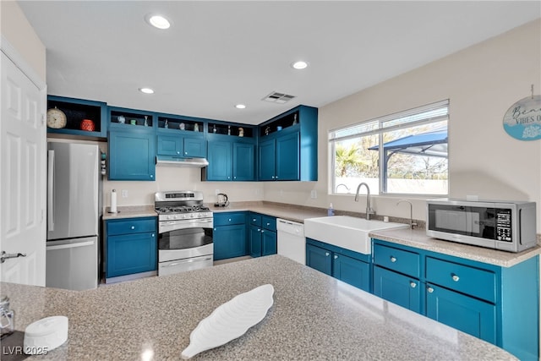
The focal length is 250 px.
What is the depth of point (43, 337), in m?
0.642
